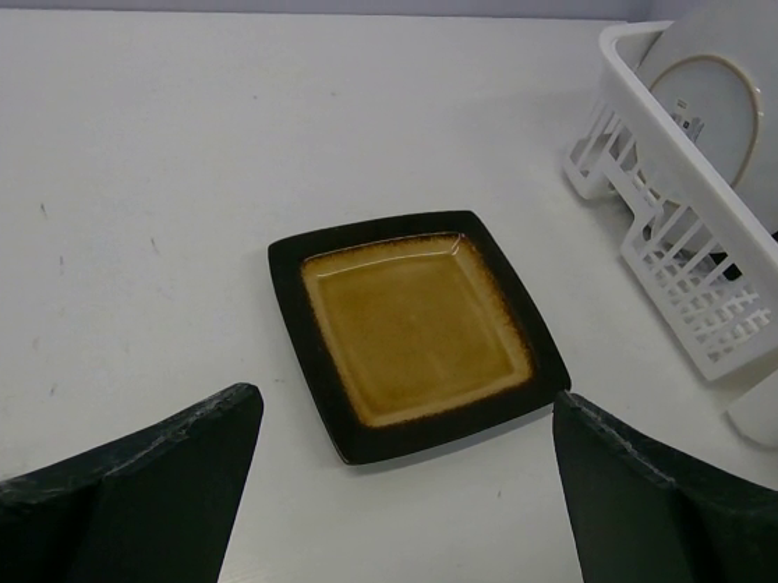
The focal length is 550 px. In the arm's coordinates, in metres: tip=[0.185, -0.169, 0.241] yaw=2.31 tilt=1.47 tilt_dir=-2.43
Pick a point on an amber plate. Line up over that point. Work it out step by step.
Amber plate: pixel (423, 342)
Where the gripper would land: (315, 566)
Offset right in the picture ≈ 0.064 m
Offset up in the picture ≈ 0.168 m
Picture right, in the arm's axes = (cos(yaw), sin(yaw)) = (cos(2.31), sin(2.31)) = (-0.674, 0.739)
Picture up, in the arm's axes = (-sin(yaw), cos(yaw)) = (-0.739, -0.674)
Move = offset right × picture right + offset up × picture up = 0.064 × (-0.674, 0.739) + 0.168 × (-0.739, -0.674) = (-0.167, -0.066) m
Target = tip + move = (0.185, -0.169) + (-0.167, -0.066) = (0.018, -0.235) m
Distance to move = √((-0.167)² + (-0.066)²) = 0.180 m
Lined up before the move (within 0.02 m)? 0.180 ≥ 0.02, so no
